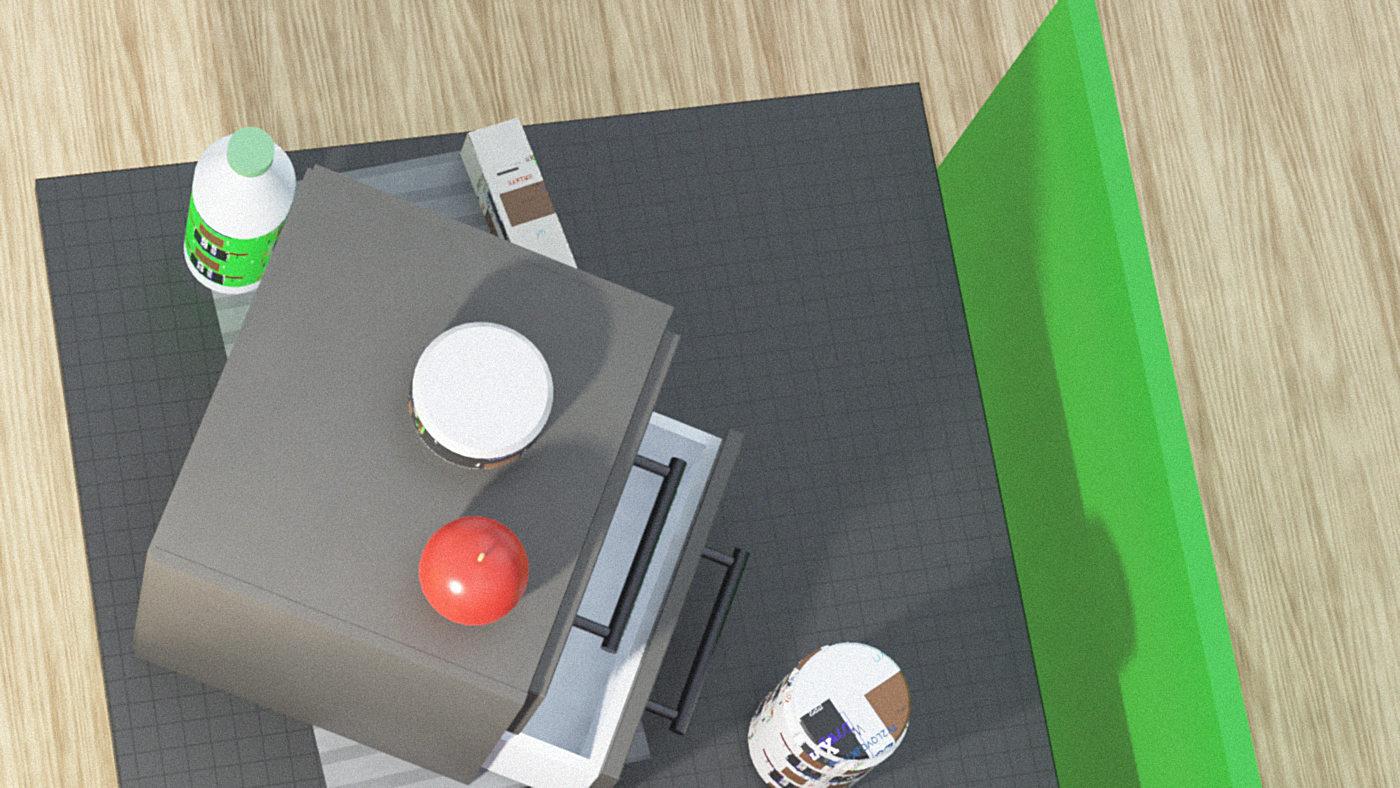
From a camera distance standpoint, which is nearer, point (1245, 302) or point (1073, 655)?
point (1073, 655)

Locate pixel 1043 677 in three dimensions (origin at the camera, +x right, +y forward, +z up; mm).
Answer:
(260, 2900, -215)

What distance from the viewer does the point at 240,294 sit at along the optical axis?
262.5 centimetres

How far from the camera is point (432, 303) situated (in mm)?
2351

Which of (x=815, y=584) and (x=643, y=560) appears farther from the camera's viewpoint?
(x=815, y=584)

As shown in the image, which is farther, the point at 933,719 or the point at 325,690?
the point at 933,719

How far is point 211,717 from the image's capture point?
254.3cm

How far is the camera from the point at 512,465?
2.33m

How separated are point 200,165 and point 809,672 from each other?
51.4 cm

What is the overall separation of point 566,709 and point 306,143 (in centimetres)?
87.8

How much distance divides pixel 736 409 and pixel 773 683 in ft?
0.64

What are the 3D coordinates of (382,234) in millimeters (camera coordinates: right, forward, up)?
(-195, 2358, 98)

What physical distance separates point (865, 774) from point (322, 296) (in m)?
0.50

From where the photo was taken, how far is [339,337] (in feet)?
7.66

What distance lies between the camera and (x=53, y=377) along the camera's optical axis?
3206 millimetres

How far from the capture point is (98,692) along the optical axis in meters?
3.14

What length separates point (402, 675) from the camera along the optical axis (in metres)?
2.33
